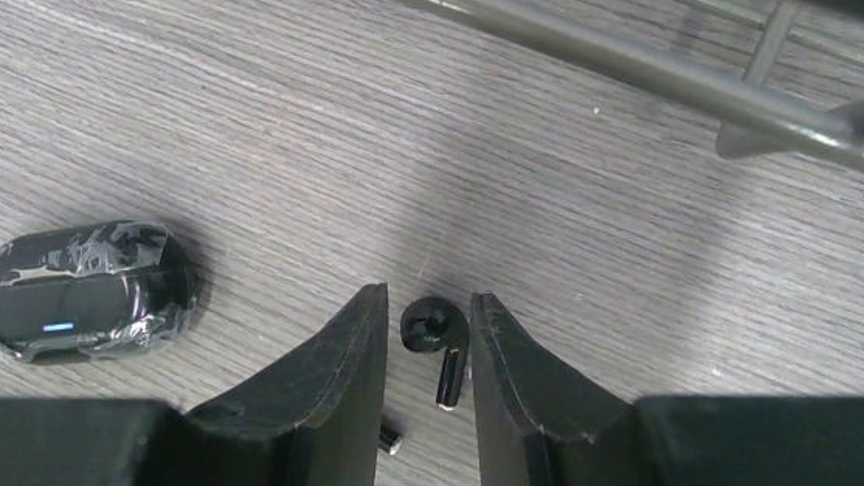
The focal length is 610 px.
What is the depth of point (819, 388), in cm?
15.0
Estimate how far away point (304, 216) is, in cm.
17.4
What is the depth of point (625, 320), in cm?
15.8
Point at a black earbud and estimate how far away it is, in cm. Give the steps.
Location: (433, 323)
Edges: (417, 299), (463, 382)
Size in the image = √((463 - 417)² + (382 - 299)²) = 95 px
Real size ≈ 2.7 cm
Distance = focal length × real size / size in the image = 610 × 2.7 / 95 = 17.3 cm
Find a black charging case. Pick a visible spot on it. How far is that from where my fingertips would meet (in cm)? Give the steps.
Where the fingertips would meet: pixel (426, 310), depth ≈ 14.9 cm
Black charging case: pixel (110, 288), depth ≈ 16.0 cm
Ahead = object depth - fingertip depth = 16.0 - 14.9 = 1.1 cm
Right of the fingertips ≈ -8.4 cm
Down from the fingertips ≈ -0.4 cm
Total distance = √(ahead² + right² + down²) = √(1.1² + (-8.4)² + (-0.4)²) = 8.5 cm
